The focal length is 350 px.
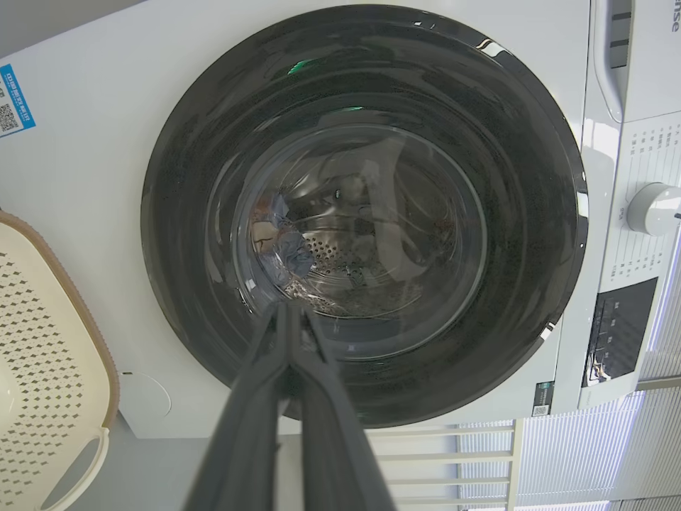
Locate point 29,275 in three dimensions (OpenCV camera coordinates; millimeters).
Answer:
(-341, 22, 337)

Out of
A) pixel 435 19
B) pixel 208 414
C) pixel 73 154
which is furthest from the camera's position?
pixel 208 414

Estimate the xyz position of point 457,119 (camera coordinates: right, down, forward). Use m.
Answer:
(0.103, -0.121, 0.315)

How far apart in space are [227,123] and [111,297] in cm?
29.8

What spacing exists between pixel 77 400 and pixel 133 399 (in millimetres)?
140

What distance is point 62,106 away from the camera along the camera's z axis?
329 mm

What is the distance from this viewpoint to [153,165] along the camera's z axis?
0.322m

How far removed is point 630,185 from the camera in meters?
0.356

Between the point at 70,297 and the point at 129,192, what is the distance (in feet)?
0.449

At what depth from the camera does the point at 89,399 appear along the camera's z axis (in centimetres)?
38.6

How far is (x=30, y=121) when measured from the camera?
0.337 metres

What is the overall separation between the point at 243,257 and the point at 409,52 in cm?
27.0

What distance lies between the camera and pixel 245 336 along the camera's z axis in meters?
0.412

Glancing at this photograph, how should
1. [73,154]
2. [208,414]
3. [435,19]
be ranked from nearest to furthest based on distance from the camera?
[435,19], [73,154], [208,414]

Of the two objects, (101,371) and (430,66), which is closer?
(430,66)

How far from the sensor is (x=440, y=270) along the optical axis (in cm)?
41.4

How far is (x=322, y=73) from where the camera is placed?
295 millimetres

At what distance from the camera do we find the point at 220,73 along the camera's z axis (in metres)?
0.288

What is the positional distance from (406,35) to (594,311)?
36.1 cm

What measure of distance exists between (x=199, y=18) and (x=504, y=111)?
0.281 m

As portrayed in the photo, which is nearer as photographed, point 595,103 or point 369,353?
point 595,103

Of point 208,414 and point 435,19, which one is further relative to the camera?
point 208,414

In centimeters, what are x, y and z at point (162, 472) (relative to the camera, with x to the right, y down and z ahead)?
(-34.9, 43.0, 64.8)
